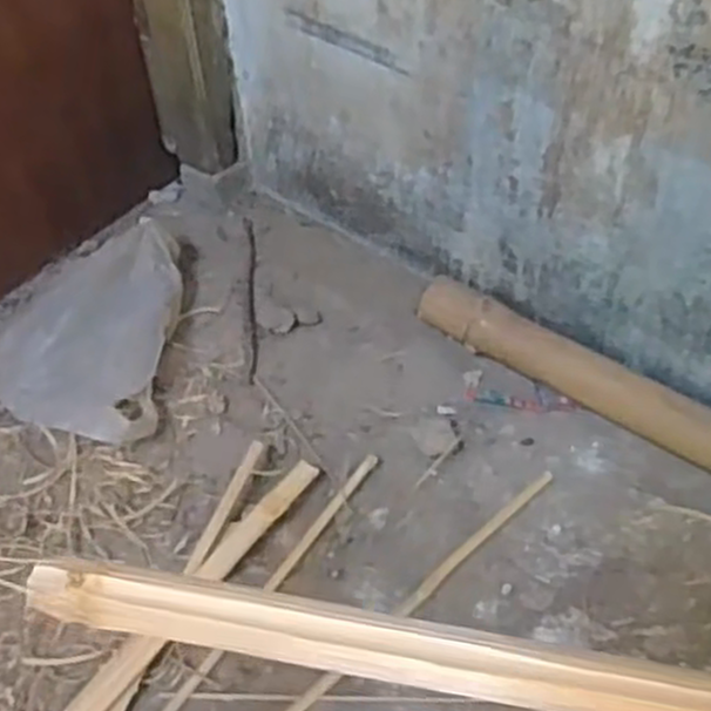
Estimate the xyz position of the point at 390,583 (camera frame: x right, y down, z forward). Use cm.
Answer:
(3.6, 23.7, 96.4)

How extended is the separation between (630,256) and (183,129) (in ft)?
2.113

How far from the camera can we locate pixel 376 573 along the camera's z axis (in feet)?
3.190

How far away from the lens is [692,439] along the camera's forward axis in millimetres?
1029

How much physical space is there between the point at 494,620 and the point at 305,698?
0.665 ft

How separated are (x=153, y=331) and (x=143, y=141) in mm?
355

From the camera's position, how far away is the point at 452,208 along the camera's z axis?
116.2cm

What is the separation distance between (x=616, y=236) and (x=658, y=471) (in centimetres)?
26.7

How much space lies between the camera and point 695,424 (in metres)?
1.020

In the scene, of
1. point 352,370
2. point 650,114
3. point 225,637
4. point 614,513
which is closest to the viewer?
point 225,637

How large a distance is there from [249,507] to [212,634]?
0.613 meters

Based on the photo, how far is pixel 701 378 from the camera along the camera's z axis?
1.057m

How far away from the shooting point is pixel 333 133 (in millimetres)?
1228

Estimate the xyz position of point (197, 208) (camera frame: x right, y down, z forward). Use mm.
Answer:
(-227, -212, 1384)

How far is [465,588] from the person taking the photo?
95.1 centimetres

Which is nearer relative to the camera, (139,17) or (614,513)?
(614,513)

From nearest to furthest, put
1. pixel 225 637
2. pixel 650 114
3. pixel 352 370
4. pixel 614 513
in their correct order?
pixel 225 637, pixel 650 114, pixel 614 513, pixel 352 370

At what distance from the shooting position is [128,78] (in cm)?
127.0

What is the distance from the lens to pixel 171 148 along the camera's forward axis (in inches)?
53.86

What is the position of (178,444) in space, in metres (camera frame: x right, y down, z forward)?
(-0.202, 0.103, 1.090)

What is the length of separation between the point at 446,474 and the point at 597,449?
178 mm

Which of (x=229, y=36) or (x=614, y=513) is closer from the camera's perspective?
(x=614, y=513)

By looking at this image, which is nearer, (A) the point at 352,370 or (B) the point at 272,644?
(B) the point at 272,644
